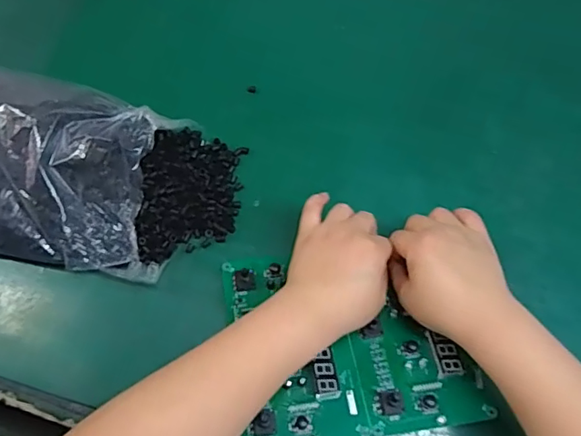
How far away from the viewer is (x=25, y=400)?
46.0 centimetres

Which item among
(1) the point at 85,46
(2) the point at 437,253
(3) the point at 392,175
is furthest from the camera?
(1) the point at 85,46

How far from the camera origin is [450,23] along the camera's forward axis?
0.650m

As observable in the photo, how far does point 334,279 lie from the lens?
0.413m

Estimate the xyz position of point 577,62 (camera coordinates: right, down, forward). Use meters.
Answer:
(0.317, -0.174, 0.591)

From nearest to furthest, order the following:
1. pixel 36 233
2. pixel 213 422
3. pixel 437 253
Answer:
pixel 213 422 < pixel 437 253 < pixel 36 233

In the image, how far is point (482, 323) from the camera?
384 mm

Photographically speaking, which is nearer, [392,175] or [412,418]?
[412,418]

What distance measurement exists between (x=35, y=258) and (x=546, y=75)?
0.581 m

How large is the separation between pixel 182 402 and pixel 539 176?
0.407m

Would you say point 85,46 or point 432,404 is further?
point 85,46

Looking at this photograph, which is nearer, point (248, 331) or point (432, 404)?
point (248, 331)

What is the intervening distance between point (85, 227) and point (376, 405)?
0.288 metres

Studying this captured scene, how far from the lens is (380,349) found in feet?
1.502

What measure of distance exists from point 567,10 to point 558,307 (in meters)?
0.339

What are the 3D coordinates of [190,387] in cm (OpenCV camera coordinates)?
(-6.8, 11.3, 35.7)

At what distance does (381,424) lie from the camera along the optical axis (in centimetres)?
42.9

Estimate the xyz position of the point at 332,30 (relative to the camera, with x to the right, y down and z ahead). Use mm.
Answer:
(55, -249, 681)

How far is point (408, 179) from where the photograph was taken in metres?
0.540

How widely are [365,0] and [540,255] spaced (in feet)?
1.269

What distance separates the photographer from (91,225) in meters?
0.462

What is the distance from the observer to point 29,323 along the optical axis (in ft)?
1.581

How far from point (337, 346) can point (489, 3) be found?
456 millimetres
